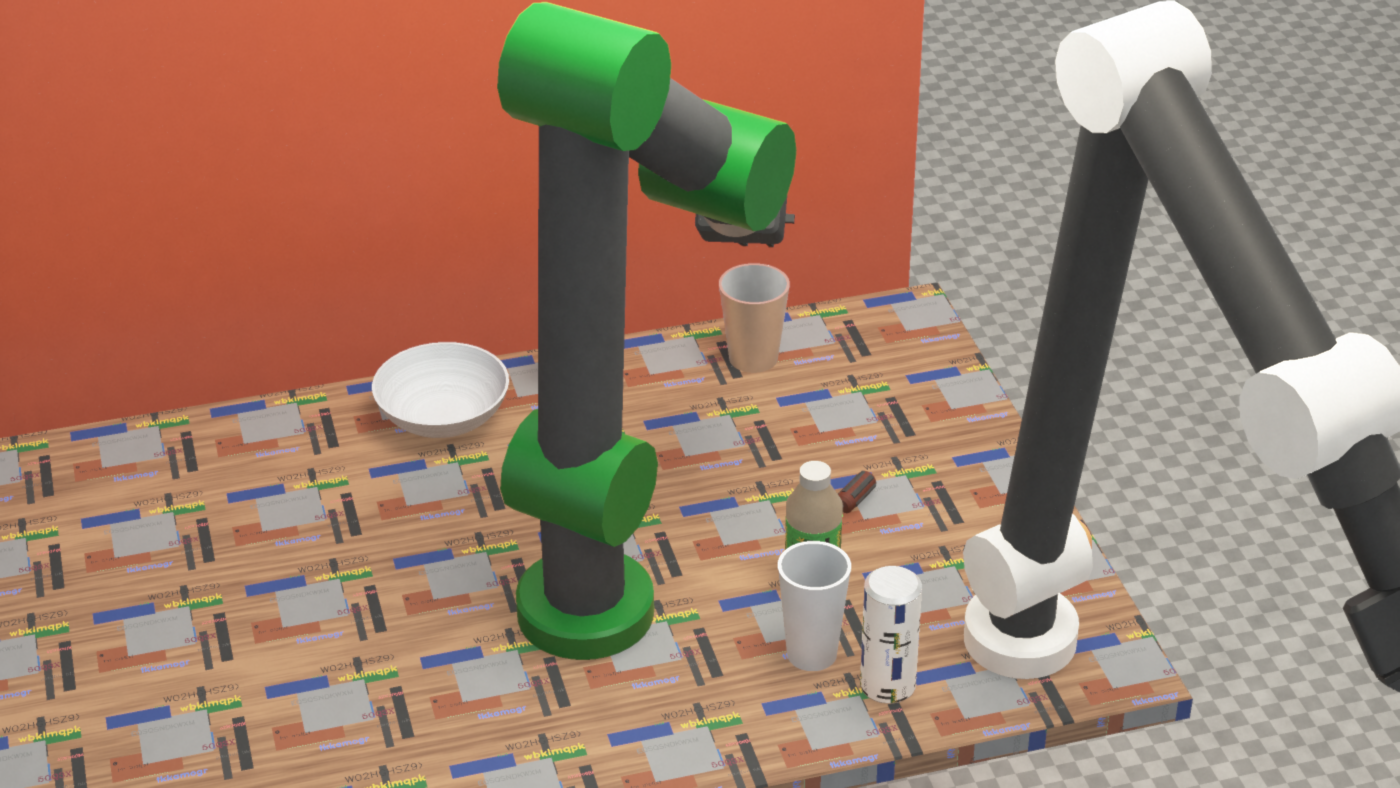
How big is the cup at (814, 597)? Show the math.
Real span ~ 12.5 cm
Opposite edges: (814, 541), (814, 670)
Span in the image = 670 - 541 = 129 px
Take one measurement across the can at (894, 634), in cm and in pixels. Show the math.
Real span ~ 5.2 cm
Opposite edges: (862, 633), (918, 636)
Span in the image = sqrt((918 - 862)**2 + (636 - 633)**2) = 56 px
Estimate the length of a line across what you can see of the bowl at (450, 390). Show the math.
Real span ~ 14.5 cm
Opposite edges: (372, 390), (506, 390)
Span in the image = 506 - 372 = 134 px
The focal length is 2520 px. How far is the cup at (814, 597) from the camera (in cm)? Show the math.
Depth = focal length * real span / span in the image = 2520 * 12.5 / 129 = 244.2 cm
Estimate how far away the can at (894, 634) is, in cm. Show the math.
Depth = focal length * real span / span in the image = 2520 * 5.2 / 56 = 234.0 cm
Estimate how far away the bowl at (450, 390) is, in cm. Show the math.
Depth = focal length * real span / span in the image = 2520 * 14.5 / 134 = 272.7 cm
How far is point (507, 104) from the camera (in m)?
2.149
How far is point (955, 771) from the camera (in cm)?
340.8
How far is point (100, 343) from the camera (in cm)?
282.7
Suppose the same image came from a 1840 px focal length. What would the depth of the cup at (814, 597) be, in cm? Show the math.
Depth = focal length * real span / span in the image = 1840 * 12.5 / 129 = 178.3 cm
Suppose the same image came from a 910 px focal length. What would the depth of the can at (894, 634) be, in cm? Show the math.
Depth = focal length * real span / span in the image = 910 * 5.2 / 56 = 84.5 cm
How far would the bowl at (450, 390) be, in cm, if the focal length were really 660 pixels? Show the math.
Depth = focal length * real span / span in the image = 660 * 14.5 / 134 = 71.4 cm
